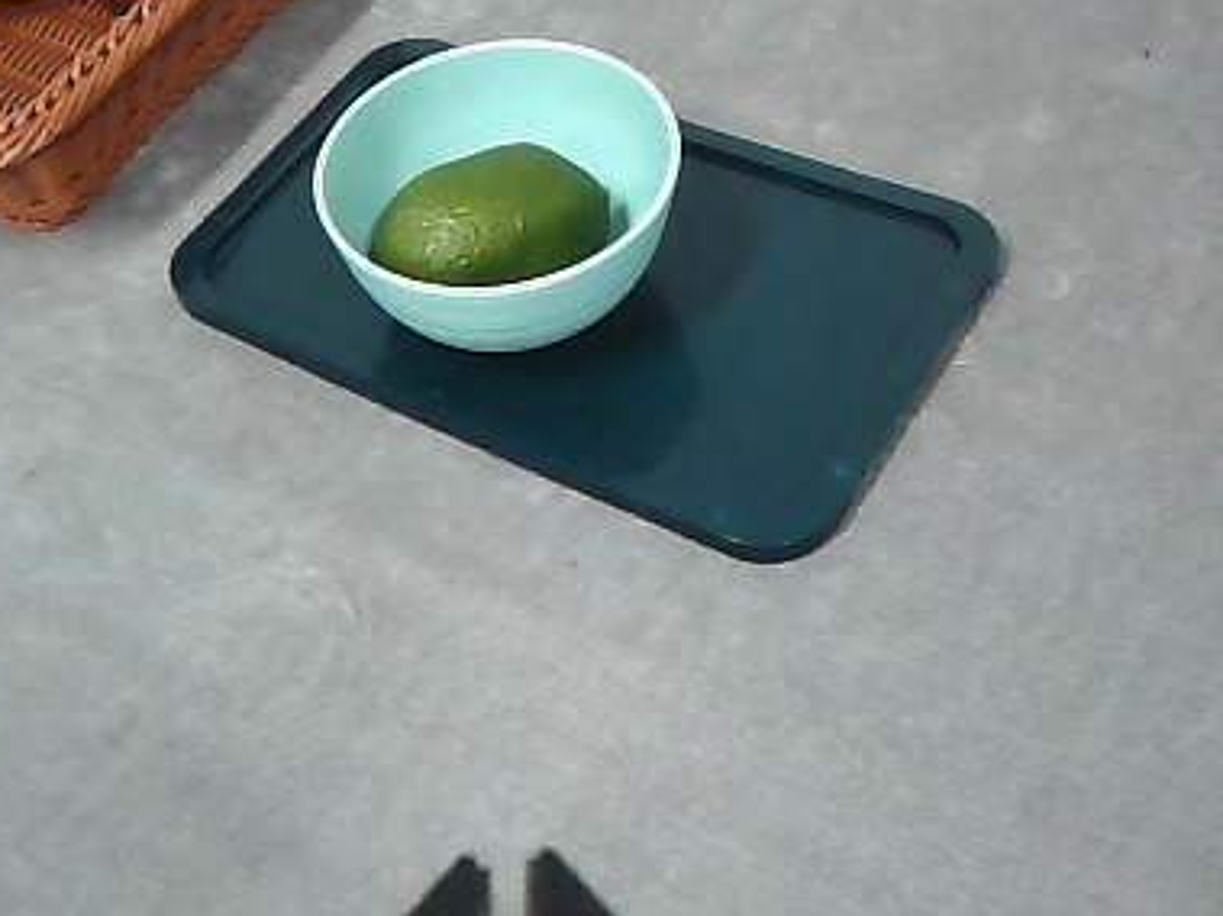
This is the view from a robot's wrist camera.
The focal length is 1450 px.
<question>Need to know how long the avocado at pixel column 488, row 214 is before moving on.</question>
<answer>Roughly 79 millimetres at its longest.</answer>
